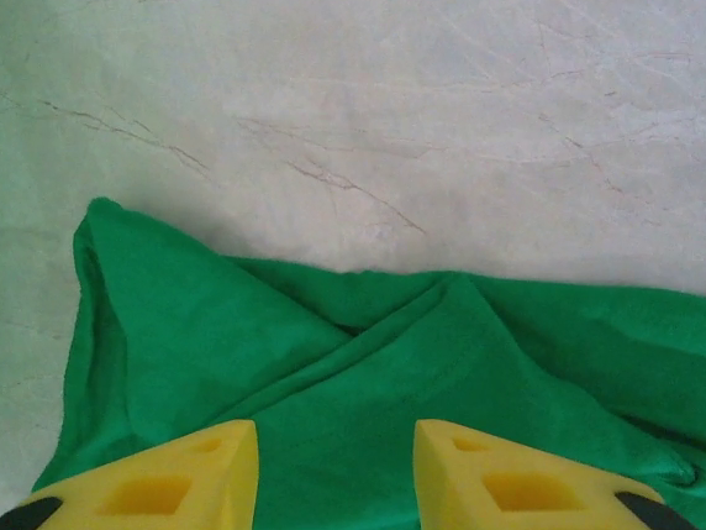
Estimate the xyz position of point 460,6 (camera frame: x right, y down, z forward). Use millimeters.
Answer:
(35, -83, 156)

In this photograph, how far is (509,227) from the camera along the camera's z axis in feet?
0.523

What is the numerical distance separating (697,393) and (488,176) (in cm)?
9.1

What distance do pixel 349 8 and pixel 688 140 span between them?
114 mm

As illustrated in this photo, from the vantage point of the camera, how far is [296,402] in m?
0.159

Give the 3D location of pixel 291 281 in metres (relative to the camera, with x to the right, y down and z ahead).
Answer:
(-0.021, 0.006, 0.167)

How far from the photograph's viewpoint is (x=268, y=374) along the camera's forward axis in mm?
162

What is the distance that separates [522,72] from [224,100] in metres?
0.101

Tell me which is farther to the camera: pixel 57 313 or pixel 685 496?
pixel 57 313

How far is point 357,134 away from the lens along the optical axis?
0.537 ft

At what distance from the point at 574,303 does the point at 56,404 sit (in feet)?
0.639

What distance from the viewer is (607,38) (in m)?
0.152

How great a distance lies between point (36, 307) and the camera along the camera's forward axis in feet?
0.607

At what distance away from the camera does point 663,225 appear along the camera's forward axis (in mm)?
153

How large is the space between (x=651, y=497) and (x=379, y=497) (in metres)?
0.107

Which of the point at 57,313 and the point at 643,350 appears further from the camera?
the point at 57,313

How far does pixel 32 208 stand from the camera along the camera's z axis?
18.2 cm

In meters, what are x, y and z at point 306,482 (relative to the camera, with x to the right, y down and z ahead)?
(-0.015, 0.072, 0.159)

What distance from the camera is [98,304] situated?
168mm

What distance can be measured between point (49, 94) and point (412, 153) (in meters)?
0.139

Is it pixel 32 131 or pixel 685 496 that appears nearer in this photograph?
pixel 685 496
